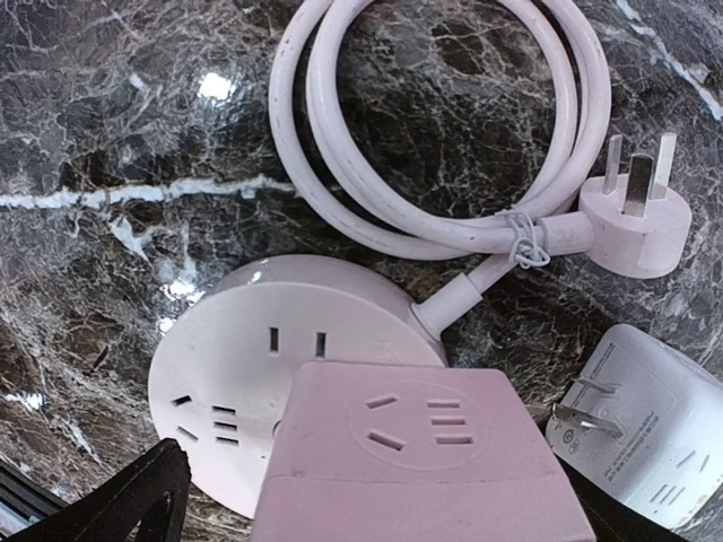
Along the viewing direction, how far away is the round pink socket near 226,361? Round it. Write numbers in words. ten centimetres
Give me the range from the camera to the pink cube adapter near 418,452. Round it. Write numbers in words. seven centimetres
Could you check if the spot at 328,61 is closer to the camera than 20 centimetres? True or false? true
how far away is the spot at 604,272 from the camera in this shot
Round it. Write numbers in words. twelve centimetres
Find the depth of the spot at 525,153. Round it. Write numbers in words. eleven centimetres
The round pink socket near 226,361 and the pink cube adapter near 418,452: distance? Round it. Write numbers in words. six centimetres
